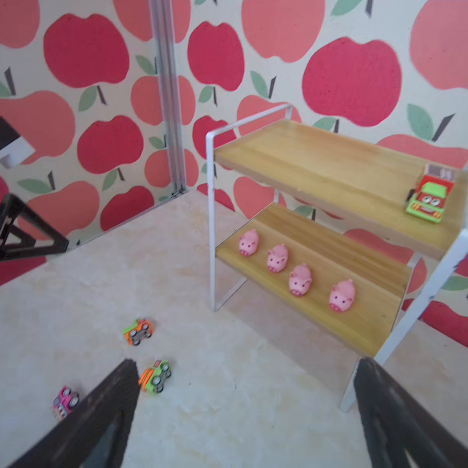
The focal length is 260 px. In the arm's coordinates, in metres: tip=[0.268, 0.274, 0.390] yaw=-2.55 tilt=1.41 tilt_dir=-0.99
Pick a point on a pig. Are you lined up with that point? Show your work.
Pig: pixel (343, 291)
Where the gripper would land if lowered straight down: below the image
Error right in the image: about 0.151 m
Error up in the image: about 0.200 m
Image right, in the arm's axes = (cos(yaw), sin(yaw)) = (cos(-2.55), sin(-2.55)) = (-0.830, -0.558)
Image up, in the arm's axes = (-sin(yaw), cos(yaw)) = (0.558, -0.830)
Move = error right * image right + error up * image up = 0.151 * (-0.830, -0.558) + 0.200 * (0.558, -0.830) = (-0.014, -0.250) m
Goal = tip + move = (0.268, 0.274) + (-0.014, -0.250) = (0.254, 0.024) m
Distance to move = sqrt((-0.014)^2 + (-0.250)^2) = 0.250 m
Lined up (within 0.02 m)? 0.250 >= 0.02, so no
